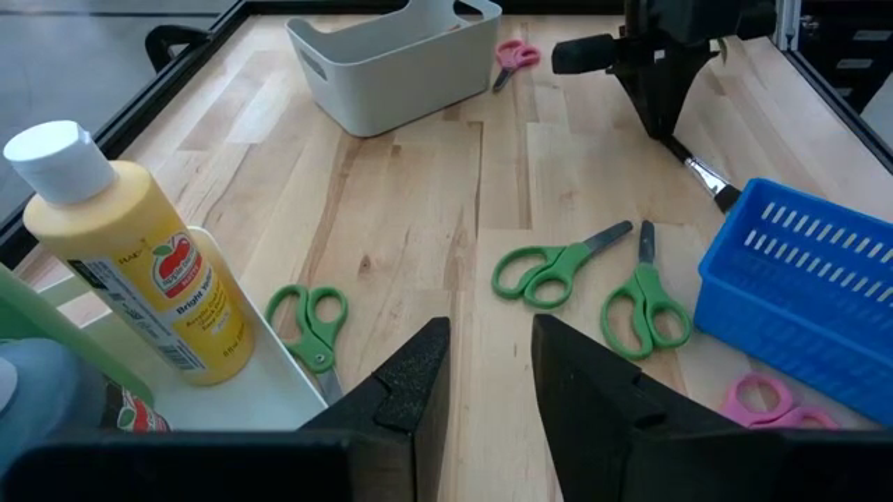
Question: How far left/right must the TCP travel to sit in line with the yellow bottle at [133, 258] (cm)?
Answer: Left: 14.7 centimetres.

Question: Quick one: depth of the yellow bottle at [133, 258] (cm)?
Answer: About 19.3 centimetres.

